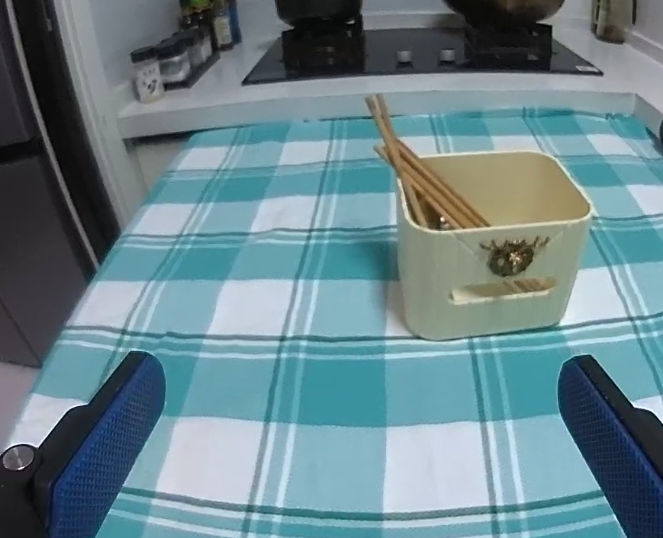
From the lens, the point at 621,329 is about 39.3 centimeters away.
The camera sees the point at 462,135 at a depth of 73.4 centimeters.
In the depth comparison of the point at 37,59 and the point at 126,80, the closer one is the point at 37,59.
